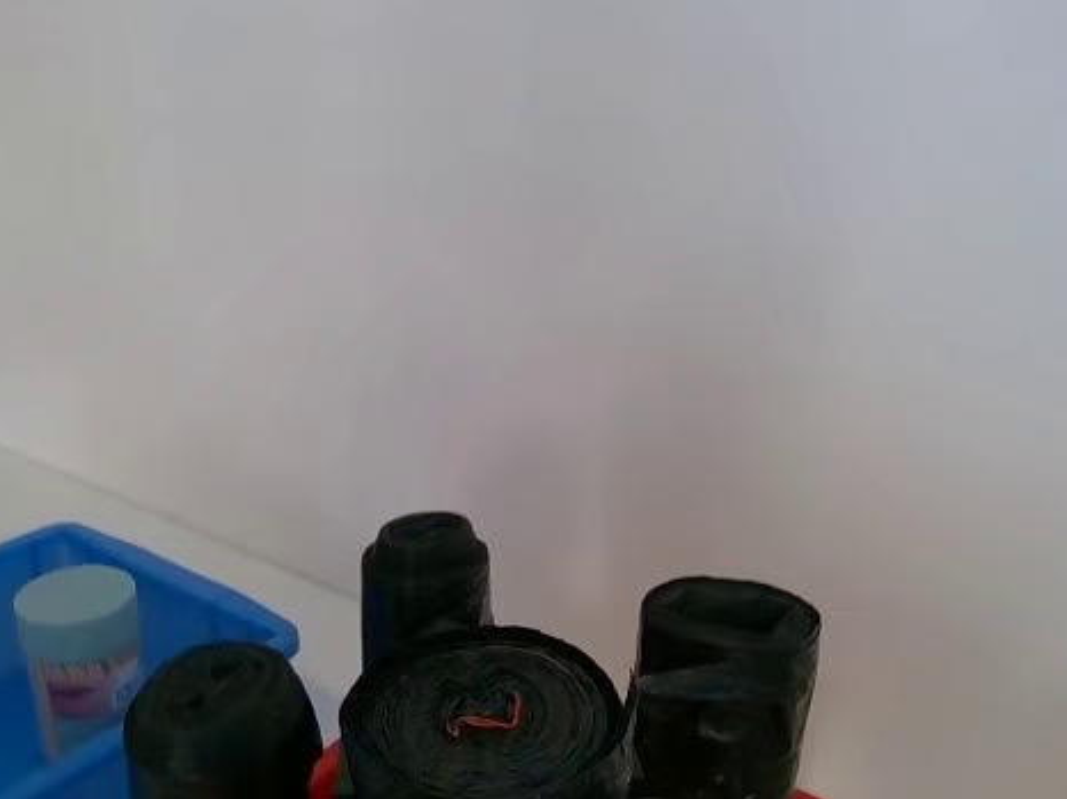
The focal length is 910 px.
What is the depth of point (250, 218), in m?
0.505
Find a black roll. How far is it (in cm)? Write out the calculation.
Pixel: (484, 736)
Endpoints: (355, 794), (627, 774)
Apparent size = sqrt((627 - 355)^2 + (794 - 774)^2) = 273 px
True size: about 4.0 cm
Distance = focal length * true size / apparent size = 910 * 4.0 / 273 = 13.3 cm
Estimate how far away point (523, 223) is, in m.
0.411
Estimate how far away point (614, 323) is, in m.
0.401
